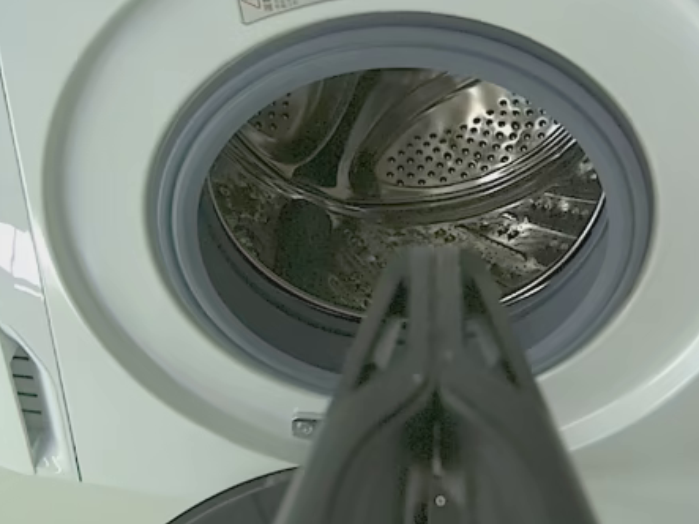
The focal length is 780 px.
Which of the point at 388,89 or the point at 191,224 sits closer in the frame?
the point at 191,224

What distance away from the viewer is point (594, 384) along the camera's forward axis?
0.624 meters

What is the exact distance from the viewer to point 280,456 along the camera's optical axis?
67.8 cm

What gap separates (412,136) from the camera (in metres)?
0.907

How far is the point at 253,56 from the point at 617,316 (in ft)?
1.058

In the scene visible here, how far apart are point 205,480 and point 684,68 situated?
51.7 centimetres

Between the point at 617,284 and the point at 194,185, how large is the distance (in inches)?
11.75

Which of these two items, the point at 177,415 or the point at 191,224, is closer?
the point at 191,224

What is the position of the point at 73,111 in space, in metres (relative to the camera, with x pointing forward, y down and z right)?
(0.474, -0.089, -0.162)

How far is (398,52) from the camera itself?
0.441m

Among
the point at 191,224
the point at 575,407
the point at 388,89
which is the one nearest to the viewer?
the point at 191,224

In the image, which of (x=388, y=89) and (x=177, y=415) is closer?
(x=177, y=415)

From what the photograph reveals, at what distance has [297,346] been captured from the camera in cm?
63.7

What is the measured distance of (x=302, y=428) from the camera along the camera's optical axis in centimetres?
67.1

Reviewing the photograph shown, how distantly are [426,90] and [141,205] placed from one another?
449mm

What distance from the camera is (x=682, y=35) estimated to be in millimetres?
419

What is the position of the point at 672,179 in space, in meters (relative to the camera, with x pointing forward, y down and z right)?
(0.484, -0.053, 0.206)

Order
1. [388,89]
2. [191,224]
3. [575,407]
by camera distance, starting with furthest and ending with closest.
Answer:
[388,89] → [575,407] → [191,224]

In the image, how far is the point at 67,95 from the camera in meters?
0.459

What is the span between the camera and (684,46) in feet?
1.387

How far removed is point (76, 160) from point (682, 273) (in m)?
0.409

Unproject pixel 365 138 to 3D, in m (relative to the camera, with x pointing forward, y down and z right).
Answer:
(0.917, -0.145, 0.017)

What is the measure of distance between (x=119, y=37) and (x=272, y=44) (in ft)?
0.271
